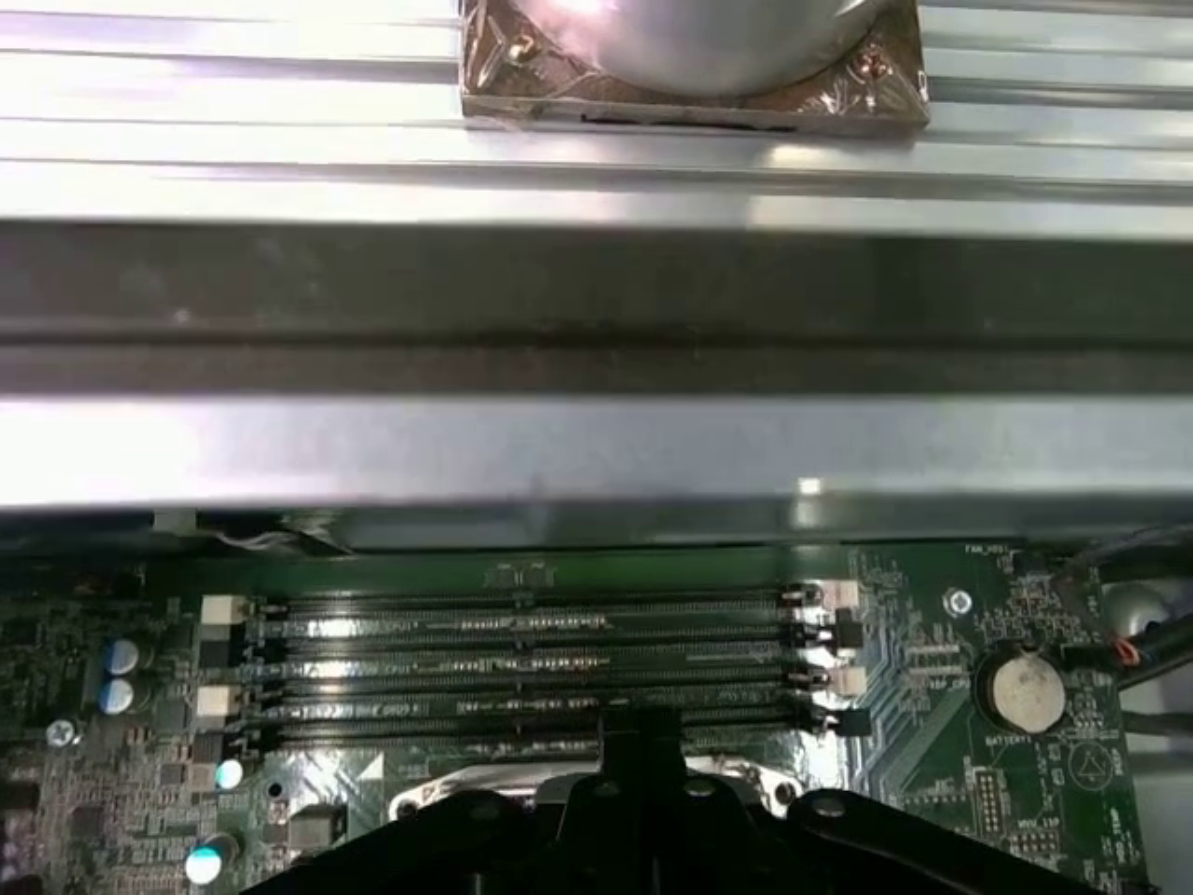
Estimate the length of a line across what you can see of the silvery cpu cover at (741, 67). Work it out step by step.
Real size ≈ 15.6 cm
Endpoints: (463, 67), (921, 67)
Apparent size = 921 − 463 = 458 px
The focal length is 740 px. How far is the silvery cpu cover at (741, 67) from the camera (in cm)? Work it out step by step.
Depth = focal length × real size ÷ apparent size = 740 × 15.6 ÷ 458 = 25.2 cm
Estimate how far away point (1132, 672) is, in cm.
21.0
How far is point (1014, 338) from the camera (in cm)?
5.2
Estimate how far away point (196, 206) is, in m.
0.232
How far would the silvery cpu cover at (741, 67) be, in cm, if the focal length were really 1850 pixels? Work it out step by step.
Depth = focal length × real size ÷ apparent size = 1850 × 15.6 ÷ 458 = 63.0 cm
